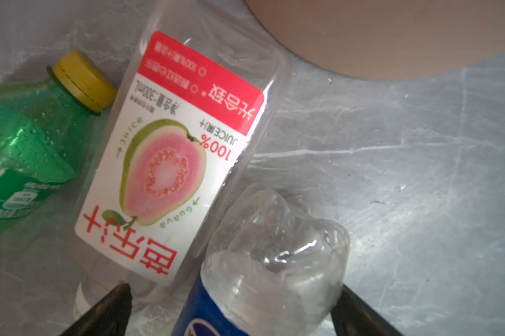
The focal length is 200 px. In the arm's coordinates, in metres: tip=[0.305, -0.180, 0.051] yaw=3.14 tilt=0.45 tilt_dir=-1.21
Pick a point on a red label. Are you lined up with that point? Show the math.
Red label: at (174, 66)
Spot straight below the gripper: (229, 296)
Offset right in the picture: about -0.020 m
Offset up in the picture: about 0.095 m
Picture right, in the arm's axes = (cos(yaw), sin(yaw)) = (cos(3.14), sin(3.14)) = (-1.000, 0.002)
Picture up, in the arm's axes = (-sin(yaw), cos(yaw)) = (-0.002, -1.000)
Move = offset right * picture right + offset up * picture up = -0.020 * (-1.000, 0.002) + 0.095 * (-0.002, -1.000) = (0.020, -0.095) m
New position = tip + move = (0.305, -0.180) + (0.020, -0.095) = (0.325, -0.275) m
Distance to move = sqrt(0.020^2 + (-0.095)^2) = 0.097 m
Lined up (within 0.02 m)? 0.097 >= 0.02, so no
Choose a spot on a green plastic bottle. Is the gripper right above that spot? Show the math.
Green plastic bottle: at (18, 128)
Spot straight below the gripper: (229, 296)
Offset right in the picture: about -0.106 m
Offset up in the picture: about 0.075 m
Picture right, in the arm's axes = (cos(yaw), sin(yaw)) = (cos(3.14), sin(3.14)) = (-1.000, 0.002)
Picture up, in the arm's axes = (-sin(yaw), cos(yaw)) = (-0.002, -1.000)
Move = offset right * picture right + offset up * picture up = -0.106 * (-1.000, 0.002) + 0.075 * (-0.002, -1.000) = (0.106, -0.075) m
New position = tip + move = (0.305, -0.180) + (0.106, -0.075) = (0.411, -0.255) m
Distance to move = sqrt(0.106^2 + (-0.075)^2) = 0.130 m
Lined up (within 0.02 m)? 0.130 >= 0.02, so no
